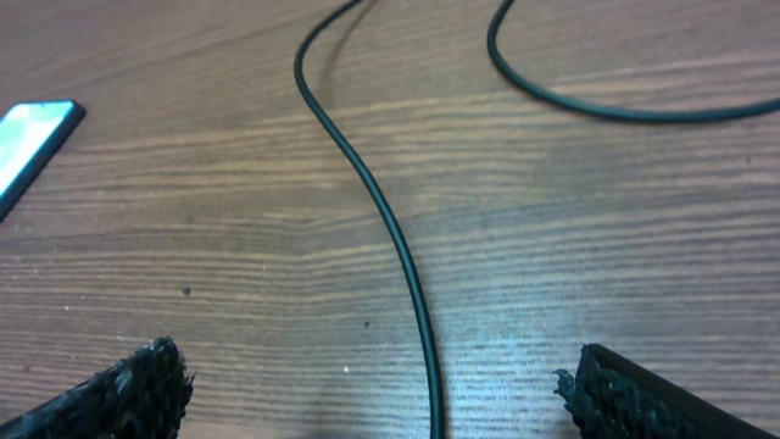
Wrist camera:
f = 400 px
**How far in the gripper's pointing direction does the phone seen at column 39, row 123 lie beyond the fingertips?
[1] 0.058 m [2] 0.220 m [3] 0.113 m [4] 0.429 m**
[2] 0.220 m

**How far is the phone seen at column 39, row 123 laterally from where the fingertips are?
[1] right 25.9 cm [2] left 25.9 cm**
[2] left 25.9 cm

